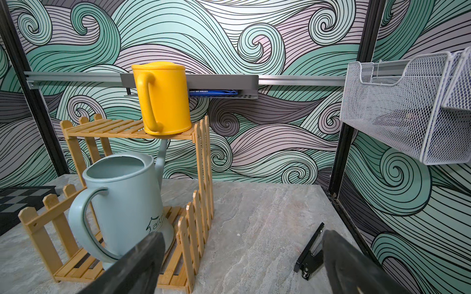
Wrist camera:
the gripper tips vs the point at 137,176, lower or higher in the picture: lower
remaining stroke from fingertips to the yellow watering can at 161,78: 244 mm
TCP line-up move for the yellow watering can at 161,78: 141 mm left, then 57 mm up
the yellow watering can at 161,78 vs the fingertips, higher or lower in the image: higher
